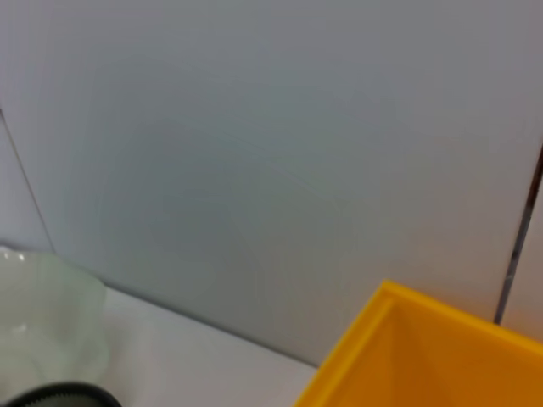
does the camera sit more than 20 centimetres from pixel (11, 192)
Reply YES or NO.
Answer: YES
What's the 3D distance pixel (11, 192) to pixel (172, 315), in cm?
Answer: 19.3 centimetres
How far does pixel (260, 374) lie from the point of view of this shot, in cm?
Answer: 39.6 centimetres
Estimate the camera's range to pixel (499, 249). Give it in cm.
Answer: 27.8 centimetres
